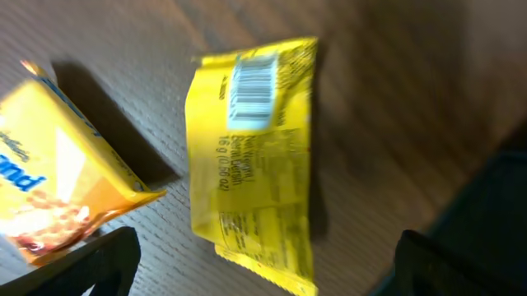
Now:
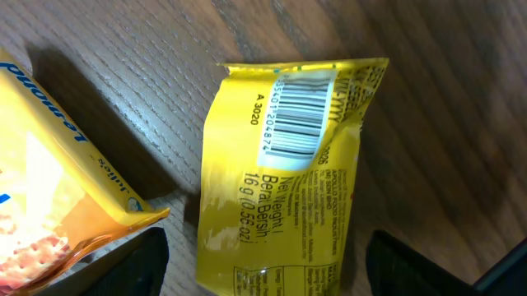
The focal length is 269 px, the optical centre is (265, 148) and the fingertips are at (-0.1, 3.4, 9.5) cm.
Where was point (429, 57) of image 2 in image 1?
[363, 35]
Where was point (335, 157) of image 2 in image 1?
[289, 119]
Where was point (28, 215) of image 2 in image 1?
[58, 192]
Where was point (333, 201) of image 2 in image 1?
[292, 153]
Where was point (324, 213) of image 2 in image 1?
[285, 163]
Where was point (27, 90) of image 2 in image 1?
[58, 97]
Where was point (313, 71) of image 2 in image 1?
[262, 54]
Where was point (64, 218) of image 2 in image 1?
[85, 195]
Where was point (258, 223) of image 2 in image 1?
[233, 174]
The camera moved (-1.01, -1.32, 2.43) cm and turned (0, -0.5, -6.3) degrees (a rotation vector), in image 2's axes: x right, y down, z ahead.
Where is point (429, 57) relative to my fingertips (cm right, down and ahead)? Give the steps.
Match in image 1: (363, 35)
Lens distortion: small
Corrected for the turn = (363, 35) rotated by (0, 0.5, 6.3) degrees = (378, 46)
Disparity in x = 378 − 429 = -51 px
Pixels from centre = 378 − 265 = 113 px
Depth = (focal length × move right − pixels from centre × move ahead) / disparity = (269 × (-1.01) − 113 × 2.43) / (-51) = (-271.69 − 274.59) / (-51) = -546.28 / (-51) = 10.7 cm
Right of the camera = (x − centre x) × depth / focal length = (429 − 265) × 10.7 / 269 = 6.5 cm
Down from the camera = (y − centre y) × depth / focal length = (57 − 148) × 10.7 / 269 = -3.6 cm
Offset = (right, down, depth) − fingertips = (6.5, -3.6, 10.7) − (-0.1, 3.4, 9.5) = (6.6, -7.0, 1.2) cm
Would the fingertips close on that exact spot? no
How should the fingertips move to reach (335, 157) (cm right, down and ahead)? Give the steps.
Match in image 1: (289, 119)
Lens distortion: small
Corrected for the turn = (289, 119) rotated by (0, 0.5, 6.3) degrees = (294, 122)
Disparity in x = 294 − 335 = -41 px
Pixels from centre = 294 − 265 = 29 px
Depth = (focal length × move right − pixels from centre × move ahead) / disparity = (269 × (-1.01) − 29 × 2.43) / (-41) = (-271.69 − 70.47) / (-41) = -342.16 / (-41) = 8.3 cm
Right of the camera = (x − centre x) × depth / focal length = (335 − 265) × 8.3 / 269 = 2.2 cm
Down from the camera = (y − centre y) × depth / focal length = (157 − 148) × 8.3 / 269 = 0.3 cm
Offset = (right, down, depth) − fingertips = (2.2, 0.3, 8.3) − (-0.1, 3.4, 9.5) = (2.3, -3.1, -1.2) cm
Would the fingertips close on that exact spot? no
